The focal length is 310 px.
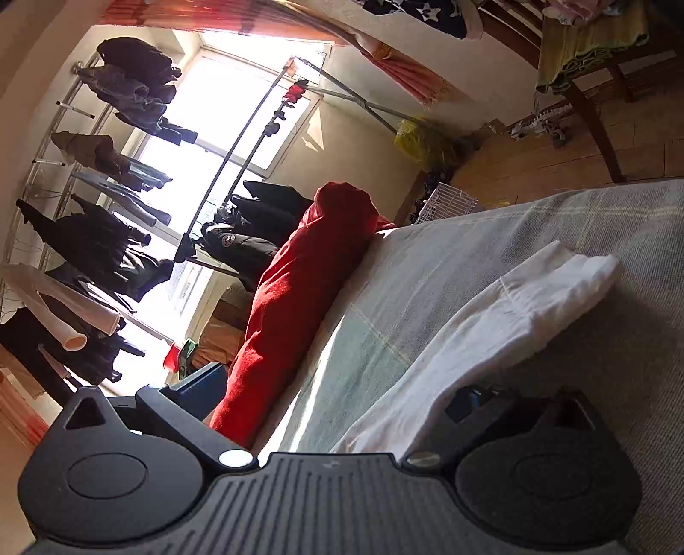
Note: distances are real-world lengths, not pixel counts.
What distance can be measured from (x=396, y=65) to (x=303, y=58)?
64.4cm

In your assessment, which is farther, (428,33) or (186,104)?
(186,104)

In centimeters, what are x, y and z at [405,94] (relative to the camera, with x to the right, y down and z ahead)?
(44.0, -117.0, 157.2)

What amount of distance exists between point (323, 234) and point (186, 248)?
1343 mm

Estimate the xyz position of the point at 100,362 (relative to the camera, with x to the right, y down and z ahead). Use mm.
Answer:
(-1618, 485, 1772)

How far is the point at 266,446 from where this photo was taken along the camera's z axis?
0.526m

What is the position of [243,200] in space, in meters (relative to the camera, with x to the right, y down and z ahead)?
(-0.547, -0.578, 1.871)

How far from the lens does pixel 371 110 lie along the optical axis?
1.911 metres

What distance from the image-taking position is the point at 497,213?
0.863 feet

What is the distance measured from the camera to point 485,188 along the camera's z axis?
53.52 inches

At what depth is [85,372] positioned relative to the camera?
1.719 m

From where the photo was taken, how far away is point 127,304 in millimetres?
2103

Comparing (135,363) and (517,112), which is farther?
(135,363)

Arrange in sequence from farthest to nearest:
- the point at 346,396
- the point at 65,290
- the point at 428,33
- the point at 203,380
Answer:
1. the point at 65,290
2. the point at 428,33
3. the point at 346,396
4. the point at 203,380

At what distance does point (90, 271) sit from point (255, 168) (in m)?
1.412

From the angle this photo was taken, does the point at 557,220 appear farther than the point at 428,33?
No

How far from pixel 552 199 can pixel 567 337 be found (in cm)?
13.5

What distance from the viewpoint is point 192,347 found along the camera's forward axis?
177.6cm

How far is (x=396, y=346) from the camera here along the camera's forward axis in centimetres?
27.6

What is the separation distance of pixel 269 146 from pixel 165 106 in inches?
36.22

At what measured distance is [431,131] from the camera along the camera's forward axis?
177.2 cm

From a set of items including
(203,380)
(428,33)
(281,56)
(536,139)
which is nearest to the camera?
(203,380)

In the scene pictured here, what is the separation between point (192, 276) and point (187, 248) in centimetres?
80.1
